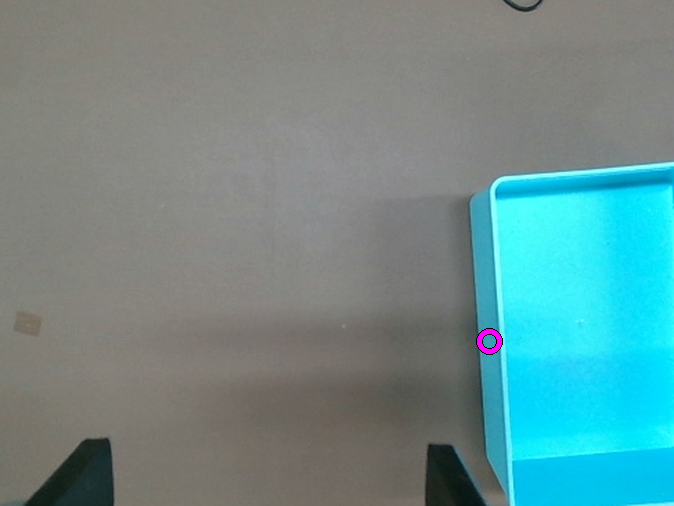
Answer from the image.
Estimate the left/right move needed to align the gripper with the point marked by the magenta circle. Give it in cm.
right 19.5 cm
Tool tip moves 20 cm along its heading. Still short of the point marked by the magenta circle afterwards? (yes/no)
yes
